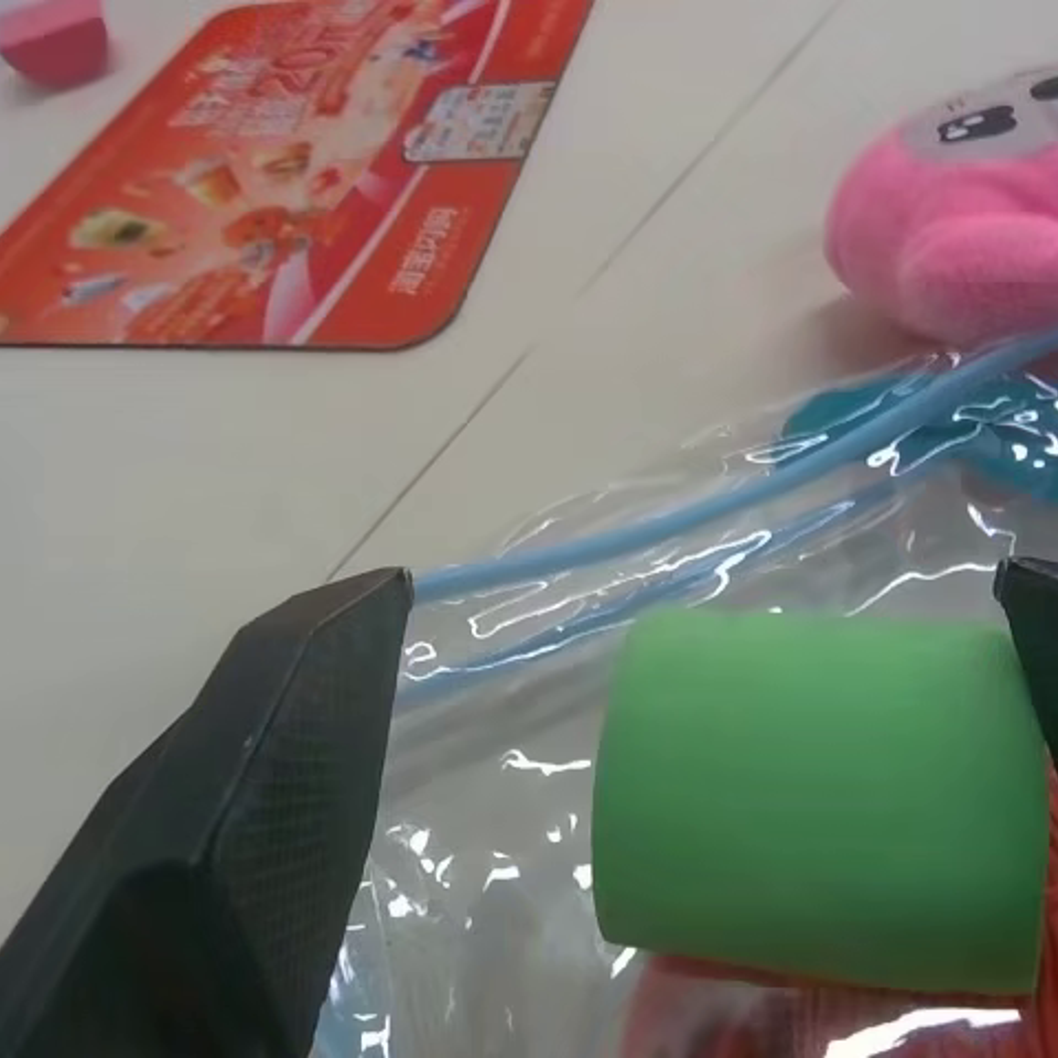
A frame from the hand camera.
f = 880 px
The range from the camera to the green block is 8.9 centimeters.
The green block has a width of 4.6 centimeters.
